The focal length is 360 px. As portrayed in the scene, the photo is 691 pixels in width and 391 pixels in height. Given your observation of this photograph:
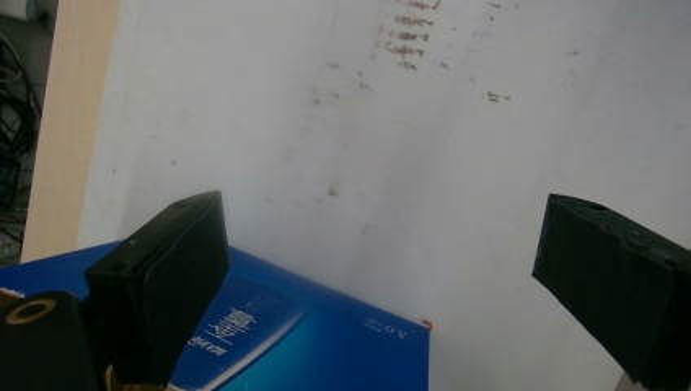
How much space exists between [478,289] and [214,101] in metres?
0.274

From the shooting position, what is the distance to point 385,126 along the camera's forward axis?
11.08 inches

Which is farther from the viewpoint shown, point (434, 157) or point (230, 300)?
point (434, 157)

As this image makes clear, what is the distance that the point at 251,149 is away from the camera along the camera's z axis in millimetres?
309

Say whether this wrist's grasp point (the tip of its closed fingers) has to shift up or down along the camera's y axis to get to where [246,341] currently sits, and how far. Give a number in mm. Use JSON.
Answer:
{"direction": "down", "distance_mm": 77}

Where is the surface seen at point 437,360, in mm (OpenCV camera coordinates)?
(76, 138, 294)

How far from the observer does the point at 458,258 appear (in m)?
0.281

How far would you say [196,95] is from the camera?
315 mm

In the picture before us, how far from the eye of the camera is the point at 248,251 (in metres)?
0.321

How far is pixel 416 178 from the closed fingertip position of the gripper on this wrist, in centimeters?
17.5

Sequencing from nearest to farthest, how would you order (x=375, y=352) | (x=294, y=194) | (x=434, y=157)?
(x=375, y=352)
(x=434, y=157)
(x=294, y=194)

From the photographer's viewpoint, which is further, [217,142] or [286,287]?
[217,142]

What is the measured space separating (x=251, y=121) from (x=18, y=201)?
1.439 m

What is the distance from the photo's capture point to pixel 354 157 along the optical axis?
11.40 inches

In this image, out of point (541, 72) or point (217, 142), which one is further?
point (217, 142)

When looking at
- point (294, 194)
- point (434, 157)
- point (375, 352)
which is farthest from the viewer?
point (294, 194)

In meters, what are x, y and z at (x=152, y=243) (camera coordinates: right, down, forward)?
(-0.038, 0.009, 0.068)

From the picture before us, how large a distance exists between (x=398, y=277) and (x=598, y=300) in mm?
225

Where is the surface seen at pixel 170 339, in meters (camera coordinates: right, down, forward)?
(-0.035, 0.029, 0.070)

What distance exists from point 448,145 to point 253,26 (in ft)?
0.623

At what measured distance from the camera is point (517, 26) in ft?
0.831

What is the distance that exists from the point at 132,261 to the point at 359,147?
236 mm

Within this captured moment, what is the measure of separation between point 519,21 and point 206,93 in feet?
0.847

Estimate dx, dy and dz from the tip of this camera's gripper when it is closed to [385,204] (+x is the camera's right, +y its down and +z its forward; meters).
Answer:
(0.022, -0.001, 0.175)

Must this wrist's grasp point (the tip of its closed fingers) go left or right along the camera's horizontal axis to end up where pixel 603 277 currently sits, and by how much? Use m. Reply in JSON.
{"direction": "right", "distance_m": 0.042}

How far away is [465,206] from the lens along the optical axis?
27.5cm

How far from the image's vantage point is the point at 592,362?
0.268 metres
